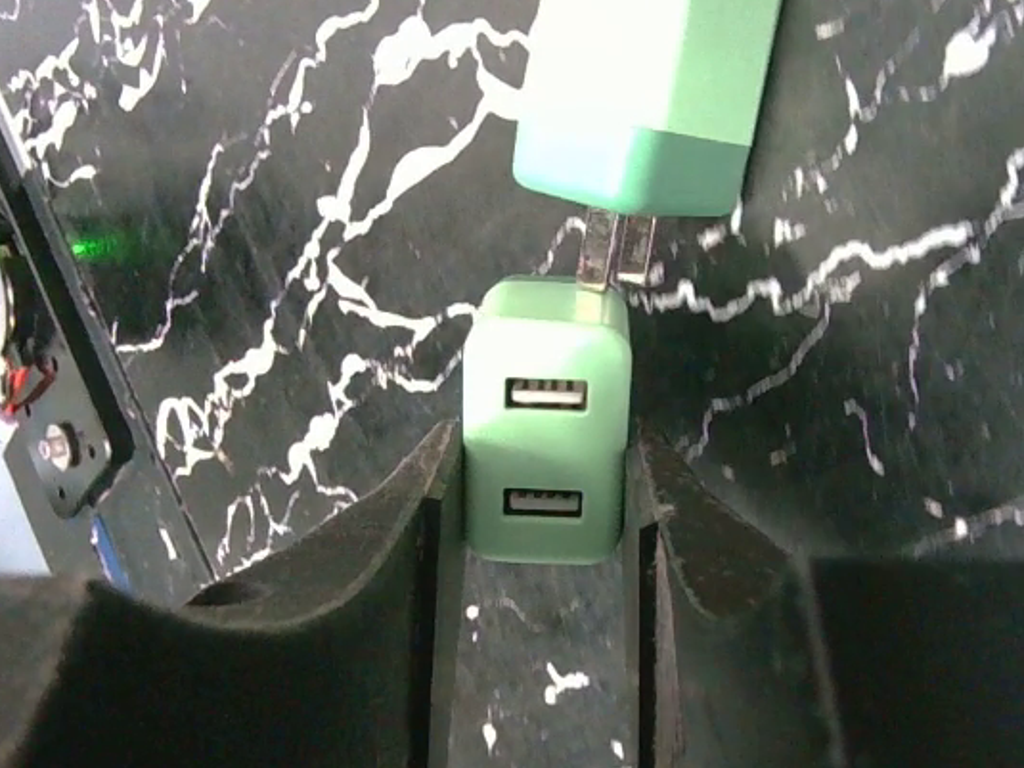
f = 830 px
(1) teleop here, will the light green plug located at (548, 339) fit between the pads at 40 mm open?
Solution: Yep
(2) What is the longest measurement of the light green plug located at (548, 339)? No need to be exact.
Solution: Approximately 47 mm
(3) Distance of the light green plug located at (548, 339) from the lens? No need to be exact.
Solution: Approximately 127 mm
